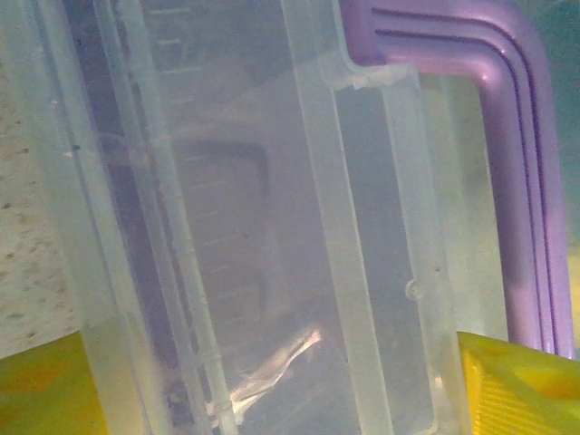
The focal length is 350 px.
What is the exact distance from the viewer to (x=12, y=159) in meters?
0.155

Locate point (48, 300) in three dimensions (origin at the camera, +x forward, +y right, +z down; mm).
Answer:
(162, -112, 39)

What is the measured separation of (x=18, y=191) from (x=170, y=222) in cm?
8.8

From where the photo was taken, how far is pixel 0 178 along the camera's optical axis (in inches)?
6.03

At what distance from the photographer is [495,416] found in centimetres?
6.2

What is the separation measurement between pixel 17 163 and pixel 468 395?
189 mm

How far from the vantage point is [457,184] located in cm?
31.1

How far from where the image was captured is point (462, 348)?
77 millimetres

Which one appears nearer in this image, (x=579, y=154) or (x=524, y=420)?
(x=524, y=420)

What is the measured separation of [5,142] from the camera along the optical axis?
0.154 metres

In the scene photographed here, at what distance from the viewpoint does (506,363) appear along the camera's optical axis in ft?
0.232

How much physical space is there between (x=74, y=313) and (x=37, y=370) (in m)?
0.113

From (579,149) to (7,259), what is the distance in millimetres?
510

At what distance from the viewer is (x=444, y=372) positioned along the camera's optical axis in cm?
8.2

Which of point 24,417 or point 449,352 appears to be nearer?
point 24,417

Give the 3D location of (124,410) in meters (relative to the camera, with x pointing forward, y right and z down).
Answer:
(0.071, -0.034, 0.039)
